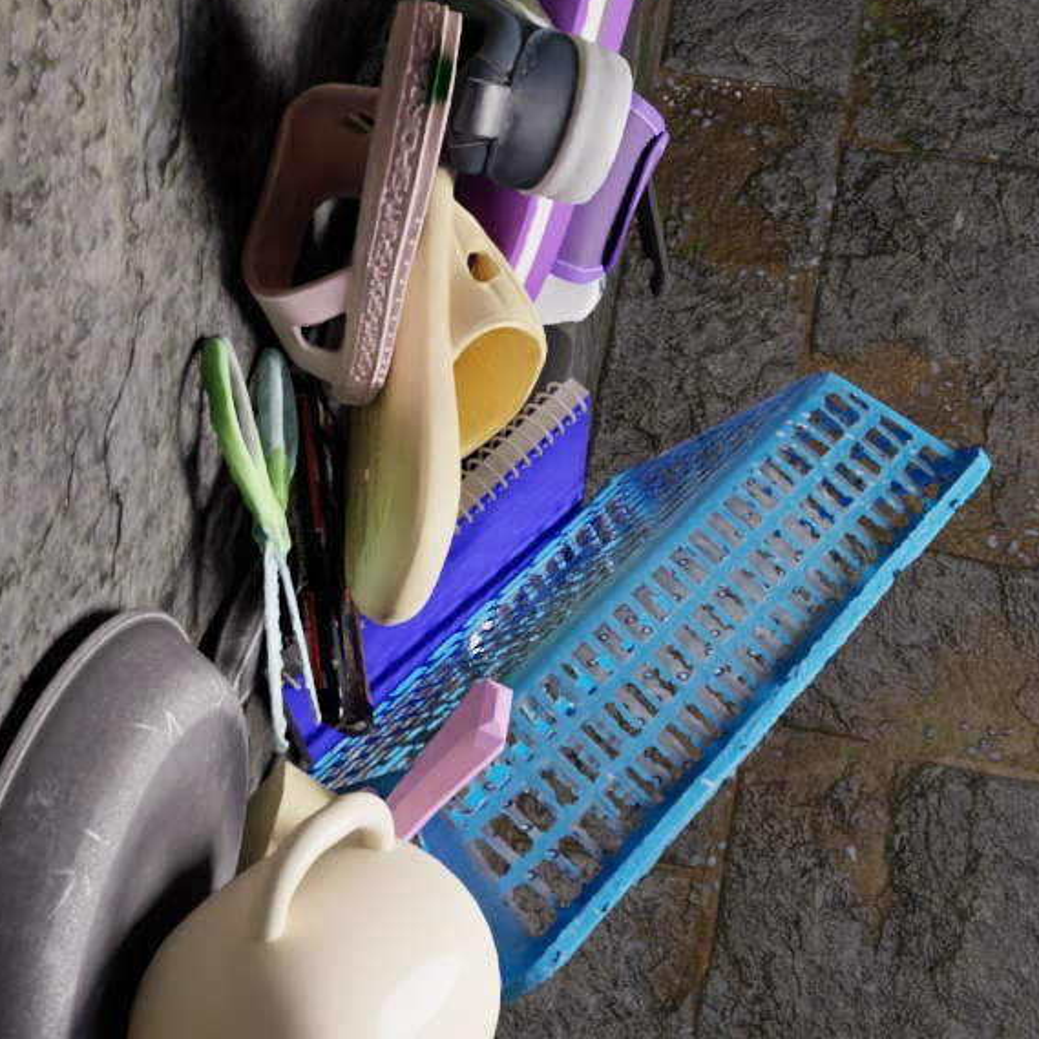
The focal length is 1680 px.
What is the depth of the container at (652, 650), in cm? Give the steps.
Edge pixels: (440, 862), (906, 417)
True size across the view ≈ 31.1 cm
Size in pixels = √((906 - 440)² + (862 - 417)²) = 644 px
Depth = focal length × true size / size in pixels = 1680 × 31.1 / 644 = 81.1 cm
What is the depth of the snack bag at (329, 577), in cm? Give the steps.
Edge pixels: (303, 372), (345, 734)
True size across the view ≈ 16.0 cm
Size in pixels = √((345 - 303)² + (734 - 372)²) = 364 px
Depth = focal length × true size / size in pixels = 1680 × 16.0 / 364 = 73.8 cm
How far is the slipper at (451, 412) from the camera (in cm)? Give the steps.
Edge pixels: (498, 248), (364, 617)
True size across the view ≈ 17.8 cm
Size in pixels = √((498 - 364)² + (617 - 248)²) = 393 px
Depth = focal length × true size / size in pixels = 1680 × 17.8 / 393 = 76.1 cm
